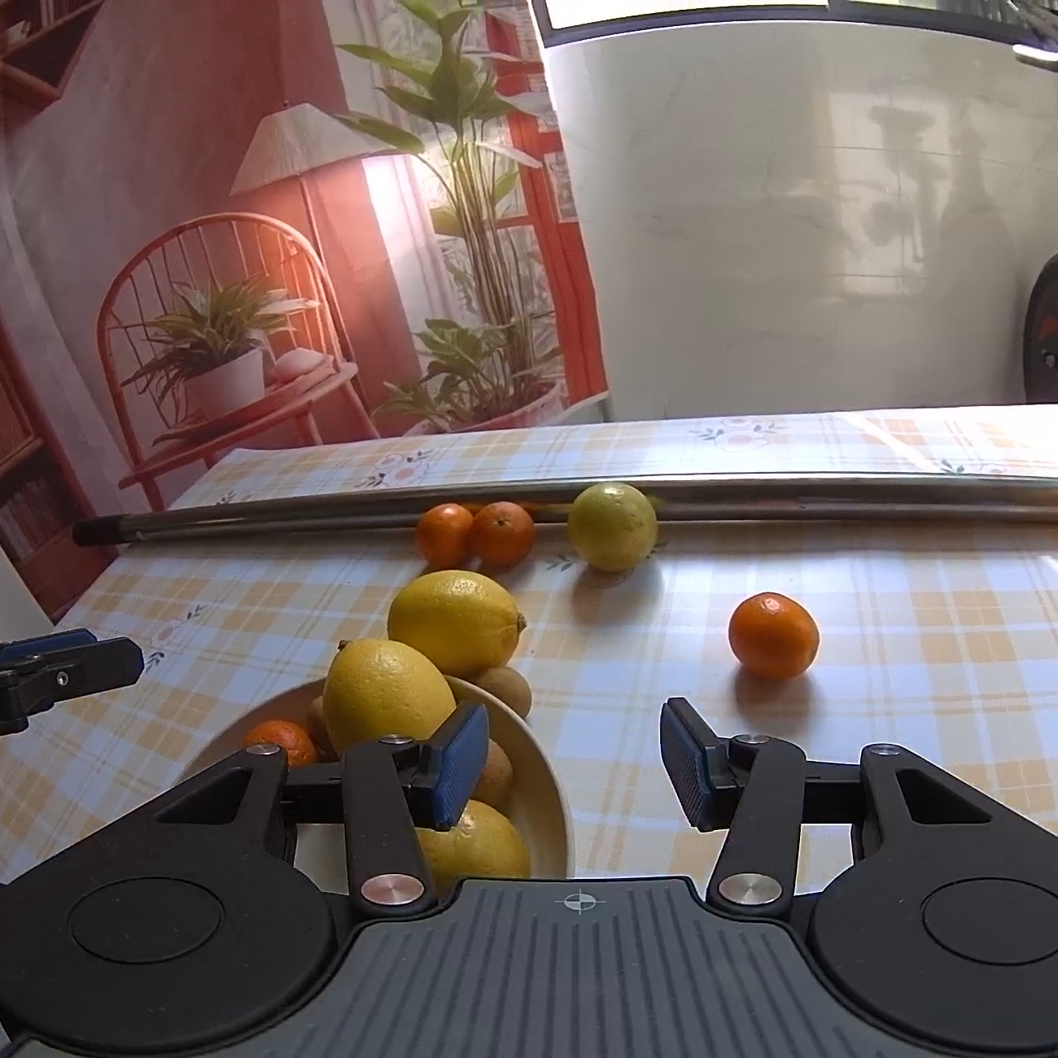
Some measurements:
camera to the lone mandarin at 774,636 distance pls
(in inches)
~9.6 in
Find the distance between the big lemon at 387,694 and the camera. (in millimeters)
~219 mm
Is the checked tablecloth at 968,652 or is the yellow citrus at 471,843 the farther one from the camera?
the checked tablecloth
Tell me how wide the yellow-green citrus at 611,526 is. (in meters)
~0.049 m
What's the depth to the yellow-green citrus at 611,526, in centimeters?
~31.5 cm
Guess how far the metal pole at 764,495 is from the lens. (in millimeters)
~332 mm
